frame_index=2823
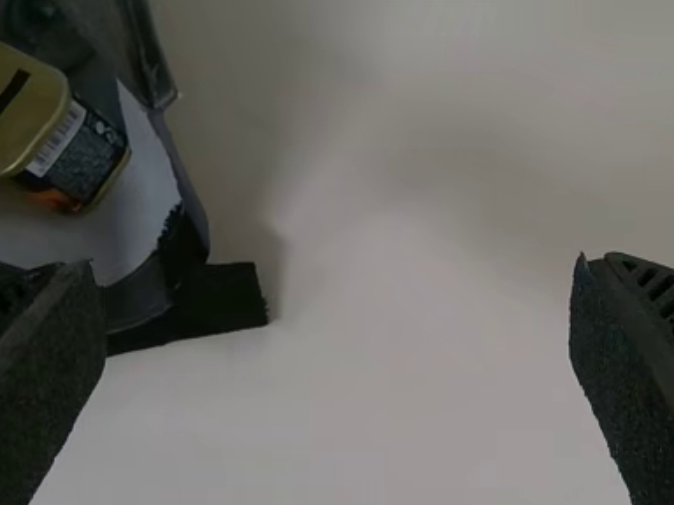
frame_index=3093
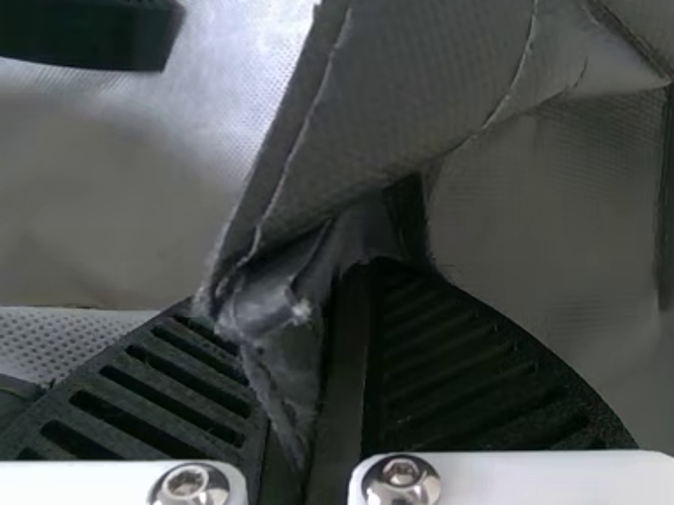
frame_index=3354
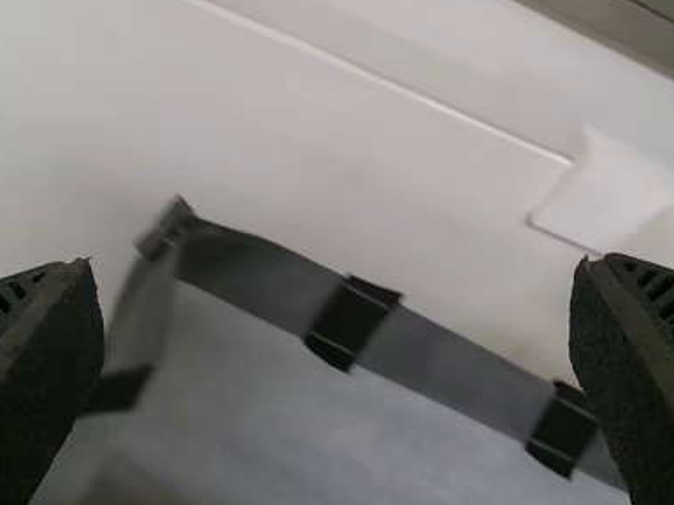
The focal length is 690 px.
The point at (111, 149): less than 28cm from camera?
no
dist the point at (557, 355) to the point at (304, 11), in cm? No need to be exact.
33
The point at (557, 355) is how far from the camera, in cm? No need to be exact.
50
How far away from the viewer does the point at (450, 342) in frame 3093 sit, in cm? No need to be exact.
9
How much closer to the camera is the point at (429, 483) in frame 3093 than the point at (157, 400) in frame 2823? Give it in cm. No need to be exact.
22
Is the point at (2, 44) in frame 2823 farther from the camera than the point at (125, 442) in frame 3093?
yes
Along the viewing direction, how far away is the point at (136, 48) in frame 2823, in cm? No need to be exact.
22
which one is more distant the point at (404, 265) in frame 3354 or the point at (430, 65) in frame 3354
point at (430, 65) in frame 3354
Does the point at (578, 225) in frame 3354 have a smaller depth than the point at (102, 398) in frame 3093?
no
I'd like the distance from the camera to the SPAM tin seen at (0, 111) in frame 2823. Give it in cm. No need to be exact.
32
